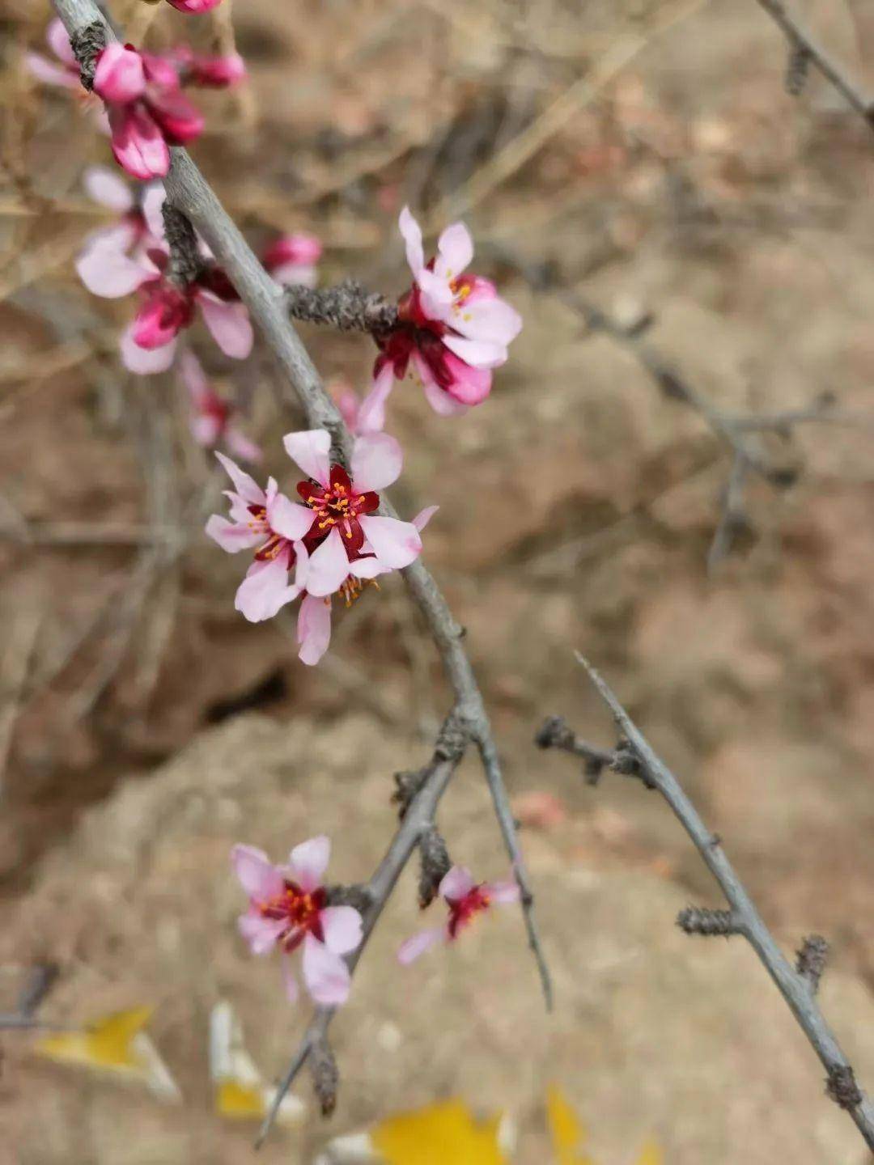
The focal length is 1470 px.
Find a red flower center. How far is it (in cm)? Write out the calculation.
Position in the image: (337, 510)
Endpoints: (331, 466), (352, 555)
Size in pixels = √((352 - 331)² + (555 - 466)²) = 91 px
Physical size ≈ 1.5 cm
Distance from the camera = focal length · physical size / size in pixels = 1470 · 1.5 / 91 = 24.2 cm
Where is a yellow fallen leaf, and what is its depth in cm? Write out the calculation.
Position in the image: (114, 1050)
Endpoints: (44, 1035), (166, 1066)
Size in pixels = √((166 - 44)² + (1066 - 1035)²) = 126 px
Physical size ≈ 2.9 cm
Distance from the camera = focal length · physical size / size in pixels = 1470 · 2.9 / 126 = 33.8 cm
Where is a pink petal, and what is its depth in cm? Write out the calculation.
Position in the image: (110, 270)
Endpoints: (78, 256), (140, 285)
Size in pixels = √((140 - 78)² + (285 - 256)²) = 68 px
Physical size ≈ 1.2 cm
Distance from the camera = focal length · physical size / size in pixels = 1470 · 1.2 / 68 = 25.9 cm
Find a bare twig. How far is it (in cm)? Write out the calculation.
Position in the image: (384, 881)
Endpoints: (259, 1143), (458, 709)
Size in pixels = √((458 - 259)² + (1143 - 709)²) = 477 px
Physical size ≈ 8.4 cm
Distance from the camera = focal length · physical size / size in pixels = 1470 · 8.4 / 477 = 25.9 cm
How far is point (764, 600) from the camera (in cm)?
42.9
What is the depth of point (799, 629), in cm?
42.2
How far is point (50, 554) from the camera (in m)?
0.44
